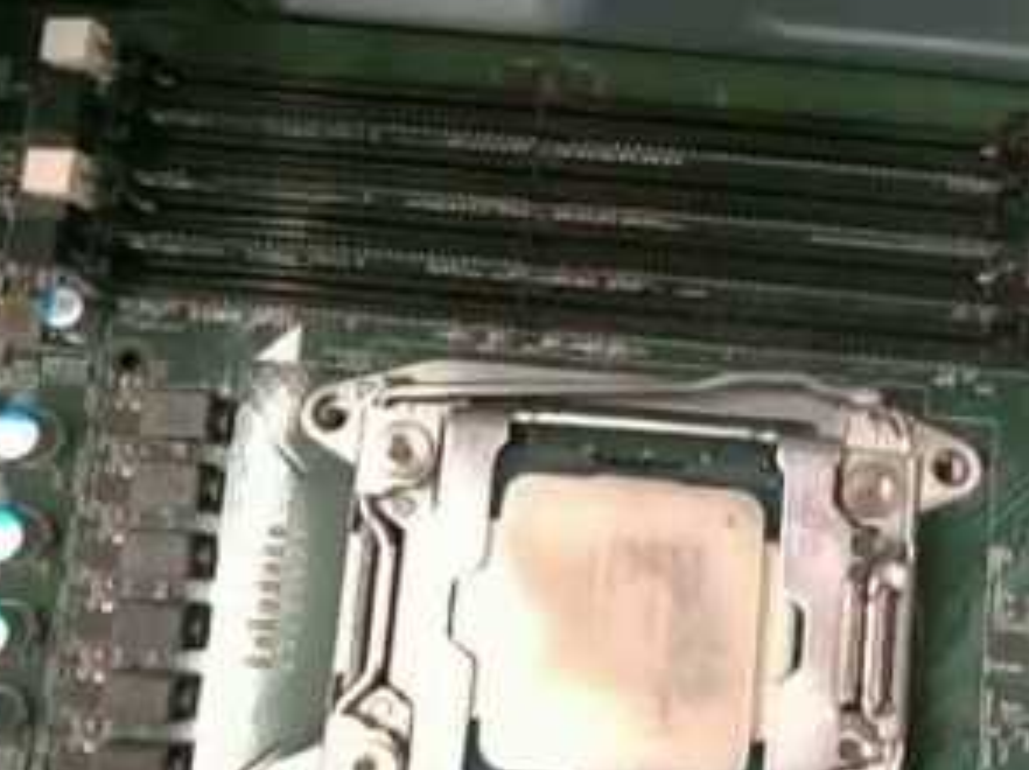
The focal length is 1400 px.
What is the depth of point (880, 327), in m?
0.21
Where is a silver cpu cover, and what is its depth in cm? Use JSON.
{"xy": [628, 607], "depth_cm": 19.9}
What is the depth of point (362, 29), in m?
0.22
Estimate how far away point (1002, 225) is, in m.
0.21
